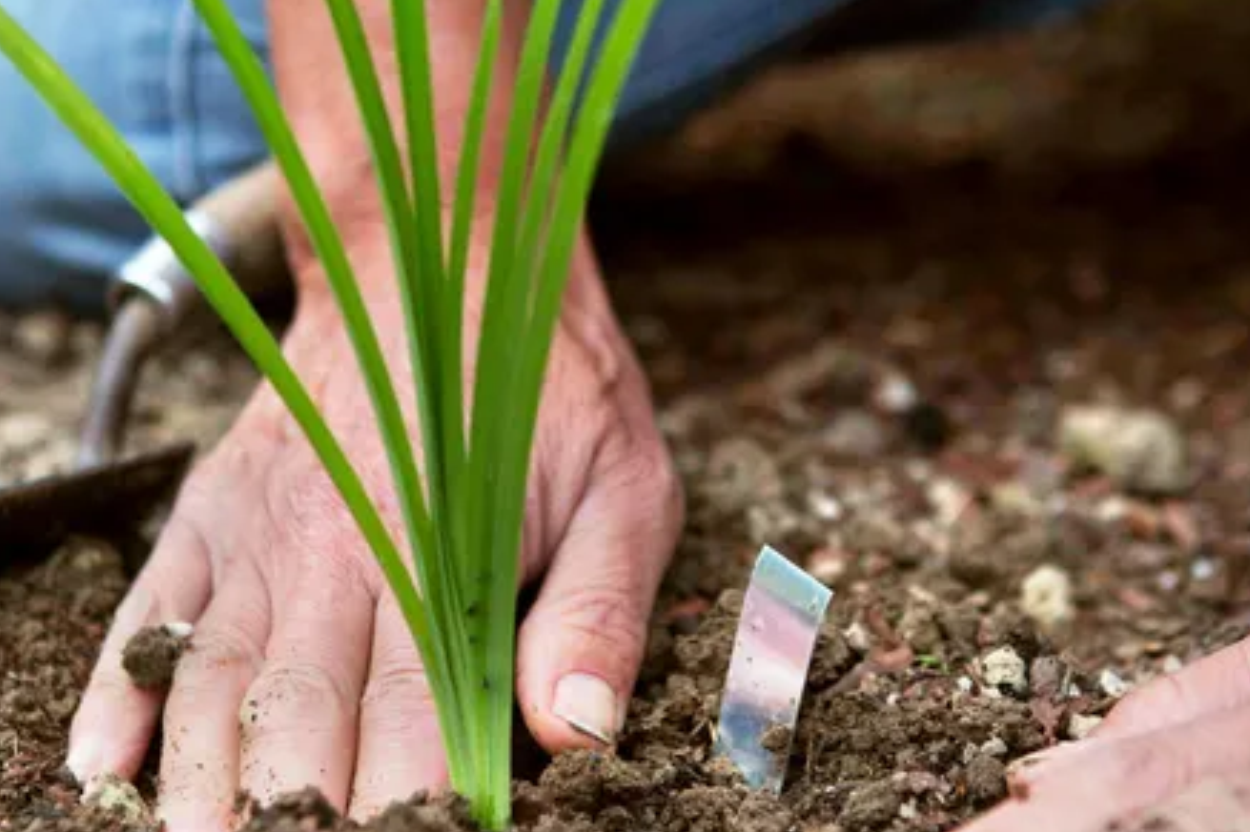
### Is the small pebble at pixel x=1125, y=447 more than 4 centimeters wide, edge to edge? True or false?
False

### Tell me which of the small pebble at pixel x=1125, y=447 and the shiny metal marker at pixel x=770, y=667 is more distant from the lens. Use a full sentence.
From the camera's viewpoint, the farther of the small pebble at pixel x=1125, y=447 and the shiny metal marker at pixel x=770, y=667 is the small pebble.

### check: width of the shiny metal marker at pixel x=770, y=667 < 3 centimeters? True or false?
True

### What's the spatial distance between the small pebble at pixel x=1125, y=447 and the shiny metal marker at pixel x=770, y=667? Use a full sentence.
The real-world distance between the small pebble at pixel x=1125, y=447 and the shiny metal marker at pixel x=770, y=667 is approximately 19.1 centimeters.

